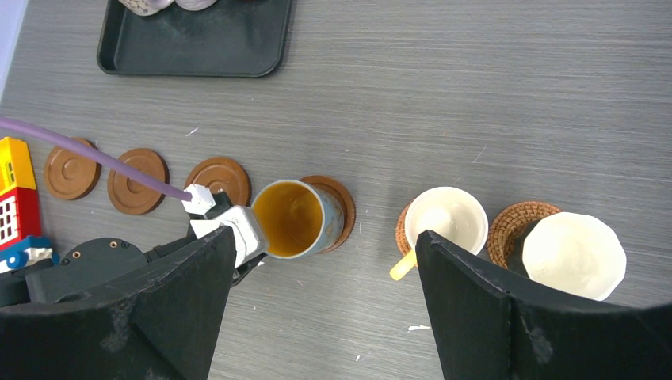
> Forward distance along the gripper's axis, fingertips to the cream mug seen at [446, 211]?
Estimated 13.4 cm.
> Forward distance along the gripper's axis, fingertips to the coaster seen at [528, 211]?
Estimated 17.3 cm.
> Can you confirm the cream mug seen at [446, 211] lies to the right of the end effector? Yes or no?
yes
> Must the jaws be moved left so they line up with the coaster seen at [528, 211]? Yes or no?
no
